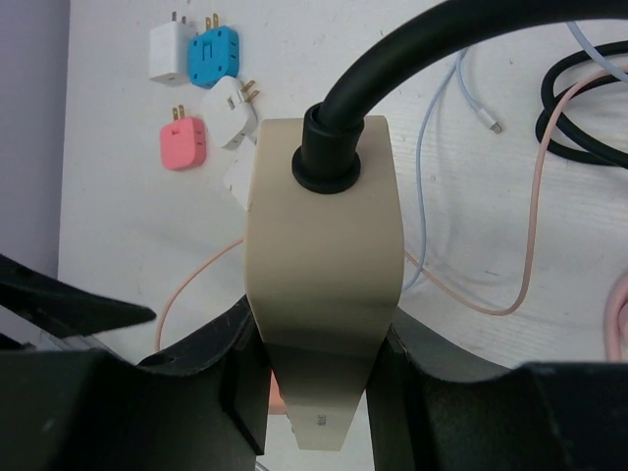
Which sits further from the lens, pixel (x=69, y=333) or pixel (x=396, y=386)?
pixel (x=69, y=333)
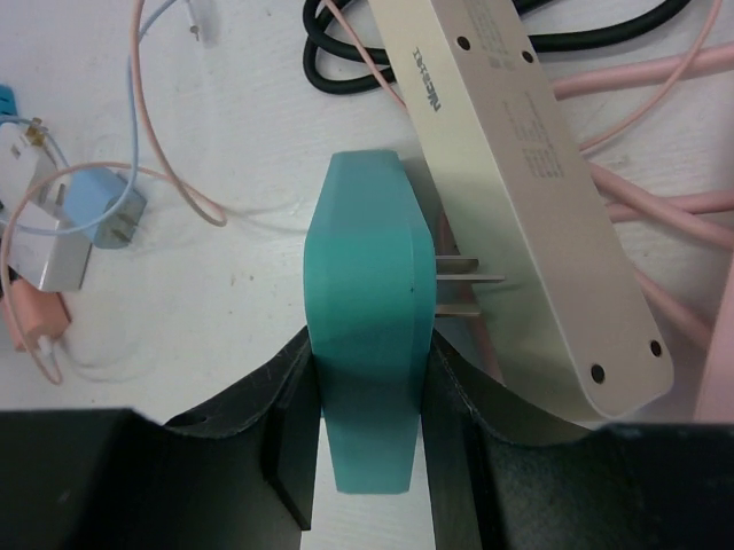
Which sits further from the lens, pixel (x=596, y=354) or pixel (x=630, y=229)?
pixel (x=630, y=229)
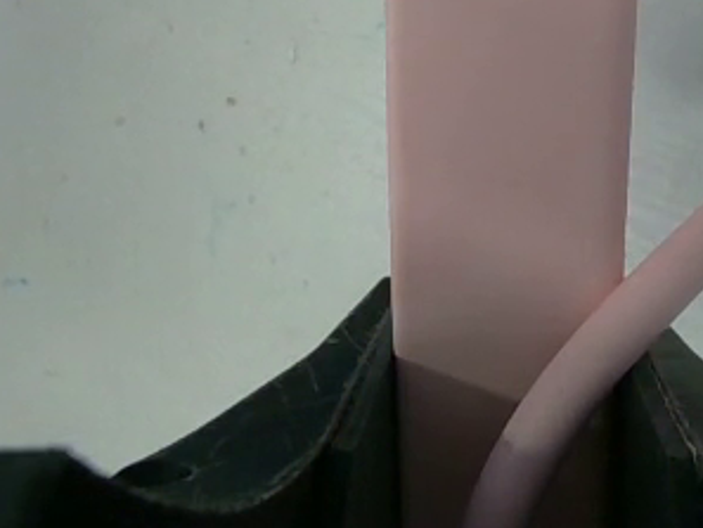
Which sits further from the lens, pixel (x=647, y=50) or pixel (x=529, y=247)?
pixel (x=647, y=50)
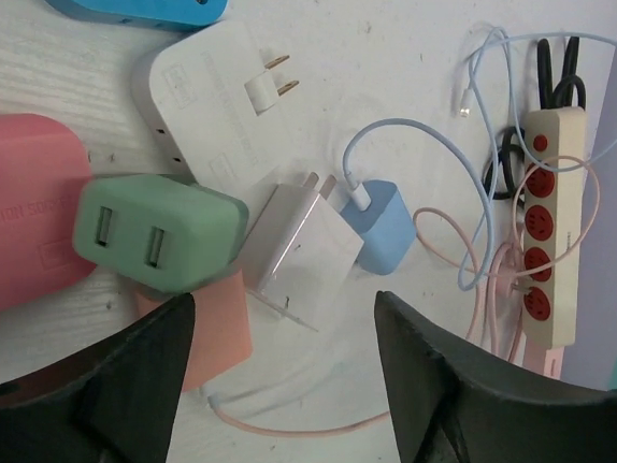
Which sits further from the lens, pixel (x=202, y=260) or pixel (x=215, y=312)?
pixel (x=215, y=312)
